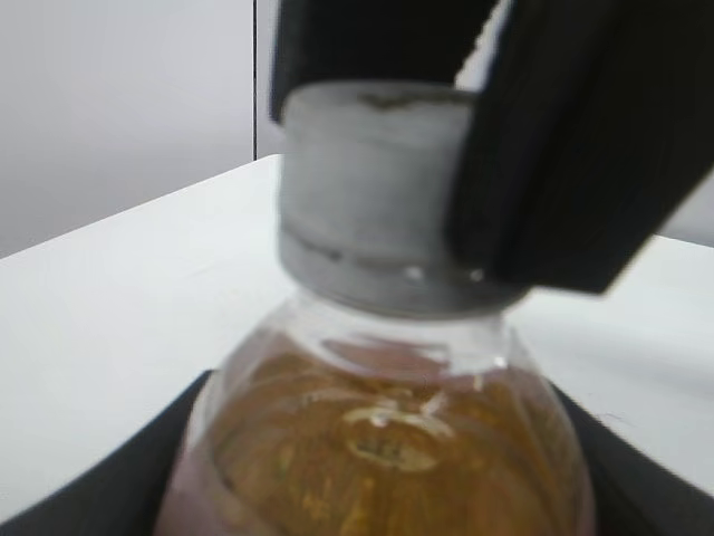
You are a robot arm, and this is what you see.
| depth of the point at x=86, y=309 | 15.4 inches |
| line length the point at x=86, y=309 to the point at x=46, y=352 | 1.9 inches |
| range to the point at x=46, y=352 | 13.6 inches |
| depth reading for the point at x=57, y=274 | 16.9 inches |
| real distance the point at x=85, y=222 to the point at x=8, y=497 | 17.5 inches |
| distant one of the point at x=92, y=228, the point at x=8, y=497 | the point at x=92, y=228 |
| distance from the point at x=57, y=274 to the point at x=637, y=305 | 18.5 inches |
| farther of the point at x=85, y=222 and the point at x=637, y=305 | the point at x=85, y=222 |
